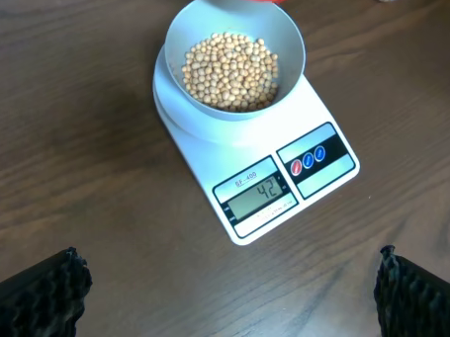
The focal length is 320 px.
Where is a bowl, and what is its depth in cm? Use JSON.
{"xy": [223, 12], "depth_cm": 30.0}
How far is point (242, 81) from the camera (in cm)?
30.3
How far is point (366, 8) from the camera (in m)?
0.402
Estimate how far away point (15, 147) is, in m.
0.315
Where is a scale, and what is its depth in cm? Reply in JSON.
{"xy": [270, 160], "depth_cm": 31.5}
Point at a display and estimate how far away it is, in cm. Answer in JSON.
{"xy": [266, 190], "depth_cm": 31.0}
